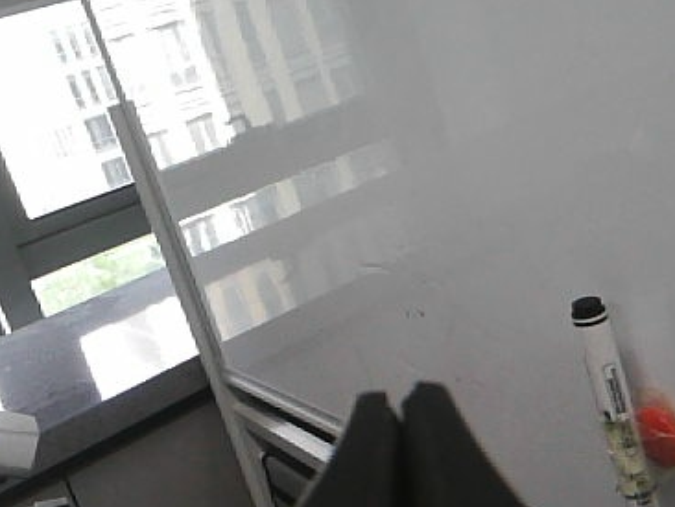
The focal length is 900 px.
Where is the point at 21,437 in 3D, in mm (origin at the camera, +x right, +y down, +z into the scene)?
(-158, 92, 474)

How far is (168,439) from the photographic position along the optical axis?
3.444 feet

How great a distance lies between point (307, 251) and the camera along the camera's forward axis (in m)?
0.684

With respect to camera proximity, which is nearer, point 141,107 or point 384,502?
point 384,502

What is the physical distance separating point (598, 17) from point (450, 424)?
0.277 m

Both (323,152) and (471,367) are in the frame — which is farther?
(323,152)

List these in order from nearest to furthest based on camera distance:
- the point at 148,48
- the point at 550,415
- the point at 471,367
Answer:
the point at 550,415
the point at 471,367
the point at 148,48

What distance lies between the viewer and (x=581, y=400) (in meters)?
0.449

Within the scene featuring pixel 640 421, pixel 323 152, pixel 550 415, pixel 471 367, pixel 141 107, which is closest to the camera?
pixel 640 421

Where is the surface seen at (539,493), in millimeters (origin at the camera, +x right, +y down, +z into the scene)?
(117, 138, 522)

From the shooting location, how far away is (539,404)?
484 mm

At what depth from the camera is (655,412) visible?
39.7 centimetres

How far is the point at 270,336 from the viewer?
2.740ft

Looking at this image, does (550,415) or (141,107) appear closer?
(550,415)

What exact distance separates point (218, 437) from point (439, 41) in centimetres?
73.7

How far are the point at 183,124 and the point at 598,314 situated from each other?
51.7cm

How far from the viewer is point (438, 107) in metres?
0.459

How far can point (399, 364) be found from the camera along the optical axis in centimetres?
61.9

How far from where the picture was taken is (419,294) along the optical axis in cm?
55.5

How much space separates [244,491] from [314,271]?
49.1 centimetres

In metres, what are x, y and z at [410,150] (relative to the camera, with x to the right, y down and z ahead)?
(0.041, -0.058, 0.499)

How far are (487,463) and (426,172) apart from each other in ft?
1.336

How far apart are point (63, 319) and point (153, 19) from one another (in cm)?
83.7
